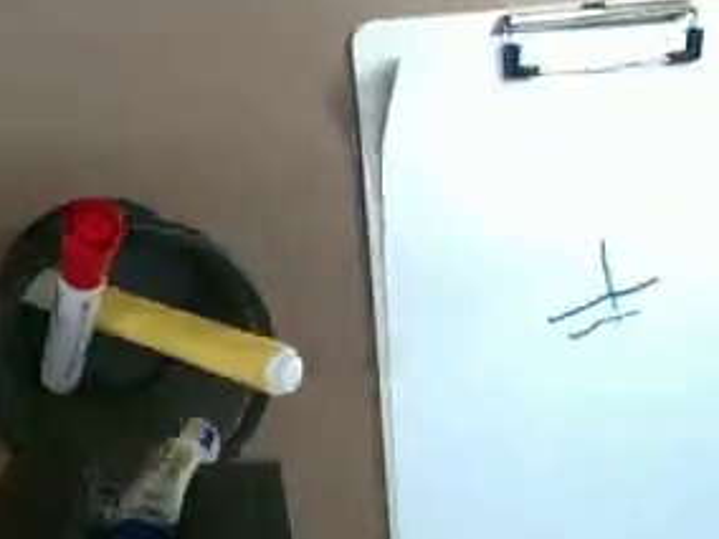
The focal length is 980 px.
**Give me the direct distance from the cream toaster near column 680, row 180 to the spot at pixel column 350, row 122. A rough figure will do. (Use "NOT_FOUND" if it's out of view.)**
NOT_FOUND

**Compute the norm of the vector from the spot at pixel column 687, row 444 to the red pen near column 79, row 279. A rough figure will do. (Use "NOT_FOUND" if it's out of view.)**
approx 33 centimetres

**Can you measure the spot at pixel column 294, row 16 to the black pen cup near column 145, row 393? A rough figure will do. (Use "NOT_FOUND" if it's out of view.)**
I get 16 centimetres.

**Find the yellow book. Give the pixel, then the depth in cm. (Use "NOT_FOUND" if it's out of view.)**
NOT_FOUND

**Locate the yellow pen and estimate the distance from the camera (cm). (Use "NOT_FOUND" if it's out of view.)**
column 188, row 337, 31 centimetres

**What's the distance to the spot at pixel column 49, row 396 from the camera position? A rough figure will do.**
Maybe 36 centimetres.

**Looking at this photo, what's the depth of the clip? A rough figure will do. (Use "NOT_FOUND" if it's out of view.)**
44 centimetres, roughly.

